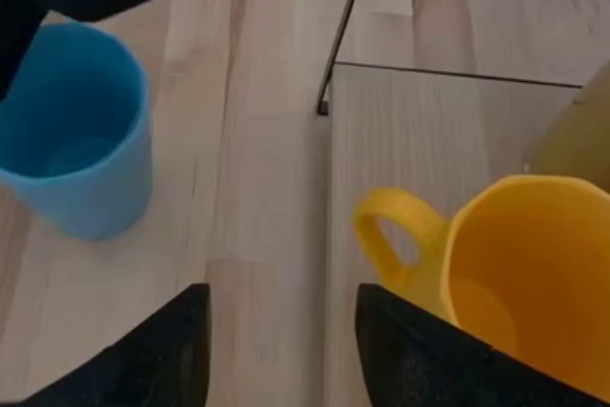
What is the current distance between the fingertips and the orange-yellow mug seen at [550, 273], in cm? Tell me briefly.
The orange-yellow mug seen at [550, 273] is 16.1 centimeters away.
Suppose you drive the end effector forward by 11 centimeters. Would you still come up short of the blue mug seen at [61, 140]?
Yes.
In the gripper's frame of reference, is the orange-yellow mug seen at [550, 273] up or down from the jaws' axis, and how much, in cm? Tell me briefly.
The gripper should go 3.9 centimeters down.
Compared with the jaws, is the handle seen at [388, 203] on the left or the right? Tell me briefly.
From what I can see, right.
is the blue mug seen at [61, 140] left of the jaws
Yes.
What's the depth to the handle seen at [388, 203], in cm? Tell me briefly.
That's 19.8 centimeters.
